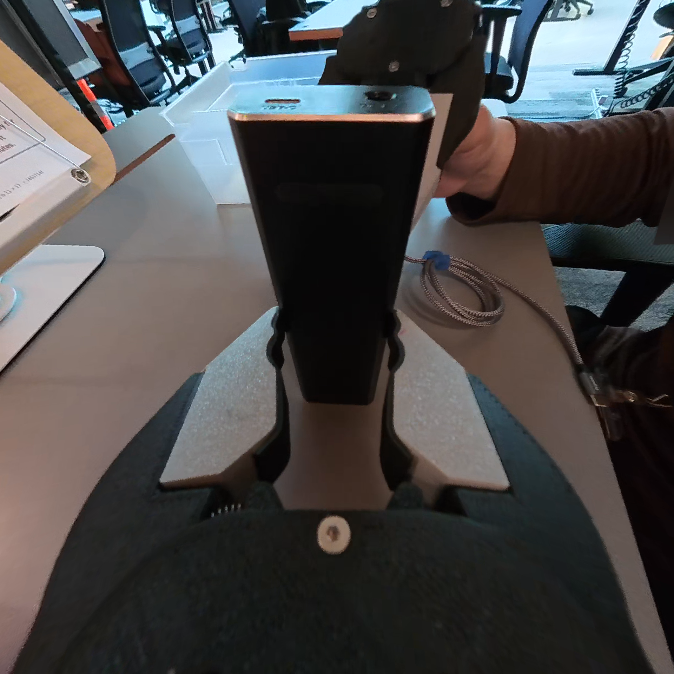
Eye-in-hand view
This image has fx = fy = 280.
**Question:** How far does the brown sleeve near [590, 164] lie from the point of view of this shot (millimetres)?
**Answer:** 268 millimetres

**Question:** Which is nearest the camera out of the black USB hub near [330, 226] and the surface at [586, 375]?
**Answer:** the black USB hub near [330, 226]

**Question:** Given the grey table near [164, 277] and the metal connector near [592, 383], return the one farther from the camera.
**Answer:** the grey table

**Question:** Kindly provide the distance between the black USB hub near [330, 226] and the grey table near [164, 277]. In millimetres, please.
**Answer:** 273 millimetres

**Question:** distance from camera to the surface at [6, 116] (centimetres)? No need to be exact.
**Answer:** 22 centimetres

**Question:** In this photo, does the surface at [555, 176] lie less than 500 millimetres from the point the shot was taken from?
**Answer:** yes

